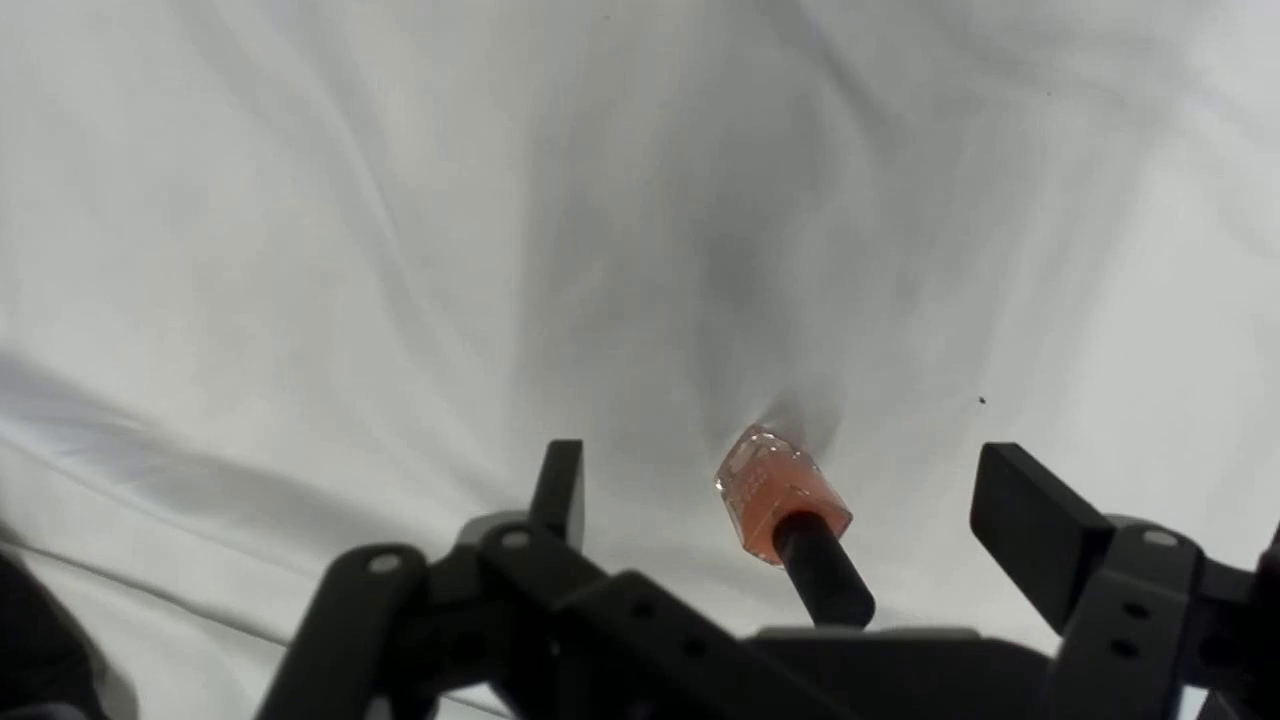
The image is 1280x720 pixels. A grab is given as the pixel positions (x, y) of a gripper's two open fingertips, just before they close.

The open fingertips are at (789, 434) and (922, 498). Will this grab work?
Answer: No

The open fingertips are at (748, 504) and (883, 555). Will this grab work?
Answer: Yes

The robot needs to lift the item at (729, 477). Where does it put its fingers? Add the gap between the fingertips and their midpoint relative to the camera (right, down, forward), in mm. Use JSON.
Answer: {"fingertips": [[750, 580], [867, 519]], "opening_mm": 39, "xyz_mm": [49, 56, 220]}

